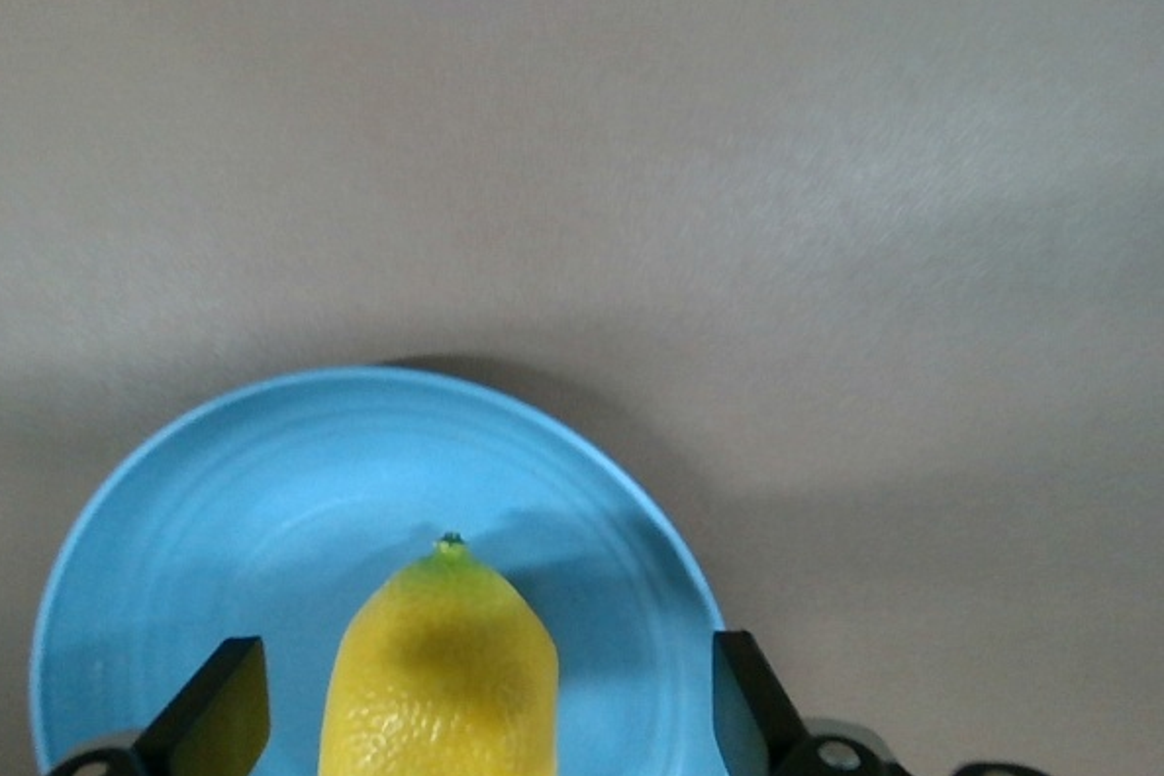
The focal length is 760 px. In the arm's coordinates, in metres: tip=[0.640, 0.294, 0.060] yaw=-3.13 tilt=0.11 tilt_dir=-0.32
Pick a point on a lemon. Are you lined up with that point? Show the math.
Lemon: pixel (439, 716)
Going straight down, the gripper lands at: (508, 596)
Gap right in the image: about -0.012 m
Gap up in the image: about -0.019 m
Image right, in the arm's axes = (cos(yaw), sin(yaw)) = (cos(-3.13), sin(-3.13)) = (-1.000, -0.012)
Image up, in the arm's axes = (-sin(yaw), cos(yaw)) = (0.012, -1.000)
Move = gap right * image right + gap up * image up = -0.012 * (-1.000, -0.012) + (-0.019) * (0.012, -1.000) = (0.012, 0.019) m
New position = tip + move = (0.640, 0.294) + (0.012, 0.019) = (0.652, 0.313) m
Length of the move = sqrt(0.012^2 + 0.019^2) = 0.022 m
Lined up (within 0.02 m)? 0.022 >= 0.02, so no
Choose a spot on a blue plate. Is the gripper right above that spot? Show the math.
Blue plate: pixel (277, 502)
Going straight down, the gripper lands at: (508, 596)
Gap right in the image: about -0.071 m
Gap up in the image: about 0.017 m
Image right, in the arm's axes = (cos(yaw), sin(yaw)) = (cos(-3.13), sin(-3.13)) = (-1.000, -0.012)
Image up, in the arm's axes = (-sin(yaw), cos(yaw)) = (0.012, -1.000)
Move = gap right * image right + gap up * image up = -0.071 * (-1.000, -0.012) + 0.017 * (0.012, -1.000) = (0.071, -0.016) m
New position = tip + move = (0.640, 0.294) + (0.071, -0.016) = (0.711, 0.278) m
Length of the move = sqrt(0.071^2 + (-0.016)^2) = 0.073 m
Lined up (within 0.02 m)? 0.073 >= 0.02, so no
